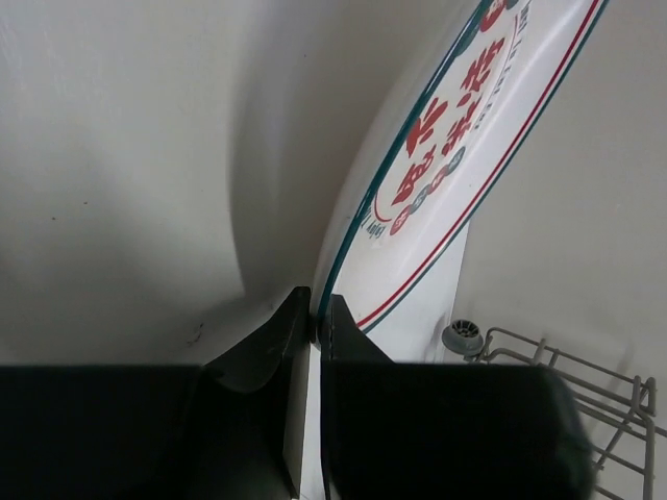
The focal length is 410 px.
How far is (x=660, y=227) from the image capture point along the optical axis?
283 millimetres

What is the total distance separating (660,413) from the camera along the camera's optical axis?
0.335 m

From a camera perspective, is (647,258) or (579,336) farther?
(579,336)

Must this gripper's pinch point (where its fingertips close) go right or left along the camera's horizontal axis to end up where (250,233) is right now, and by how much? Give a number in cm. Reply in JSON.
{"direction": "left", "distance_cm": 1.9}

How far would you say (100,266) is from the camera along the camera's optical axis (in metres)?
0.089

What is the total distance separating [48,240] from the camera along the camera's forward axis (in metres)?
0.079

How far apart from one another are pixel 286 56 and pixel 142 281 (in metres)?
0.072

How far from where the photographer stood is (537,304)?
354 millimetres

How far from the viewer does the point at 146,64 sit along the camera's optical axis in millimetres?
83

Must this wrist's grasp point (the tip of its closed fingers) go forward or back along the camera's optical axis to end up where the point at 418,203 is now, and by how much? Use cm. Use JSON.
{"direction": "forward", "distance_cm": 5.0}

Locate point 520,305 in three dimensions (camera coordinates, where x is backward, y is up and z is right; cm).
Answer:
(-36.3, -4.6, 16.6)

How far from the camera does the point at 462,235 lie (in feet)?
1.154

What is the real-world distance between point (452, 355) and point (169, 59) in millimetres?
358

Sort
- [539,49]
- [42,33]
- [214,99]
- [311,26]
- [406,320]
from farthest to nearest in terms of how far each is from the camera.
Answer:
[406,320] → [539,49] → [311,26] → [214,99] → [42,33]

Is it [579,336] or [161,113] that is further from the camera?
[579,336]

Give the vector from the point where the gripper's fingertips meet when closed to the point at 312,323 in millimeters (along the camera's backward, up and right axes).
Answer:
(23, -5, -1)

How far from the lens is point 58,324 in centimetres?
8.5

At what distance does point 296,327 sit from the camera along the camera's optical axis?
10.5 cm

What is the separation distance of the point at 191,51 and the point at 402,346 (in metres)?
0.254

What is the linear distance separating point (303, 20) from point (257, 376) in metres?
0.099

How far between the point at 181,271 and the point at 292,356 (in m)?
0.042

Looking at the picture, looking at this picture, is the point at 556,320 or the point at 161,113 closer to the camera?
the point at 161,113

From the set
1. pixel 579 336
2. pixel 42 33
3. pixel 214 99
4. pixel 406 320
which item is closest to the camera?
pixel 42 33

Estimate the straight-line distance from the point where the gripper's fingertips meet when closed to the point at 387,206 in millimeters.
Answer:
52

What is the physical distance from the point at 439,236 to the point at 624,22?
0.581 feet

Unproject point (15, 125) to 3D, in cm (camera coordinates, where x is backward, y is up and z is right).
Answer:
(-7.0, 2.2, -5.5)

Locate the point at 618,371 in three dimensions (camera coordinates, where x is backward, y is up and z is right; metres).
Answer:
(-0.341, -0.099, 0.240)
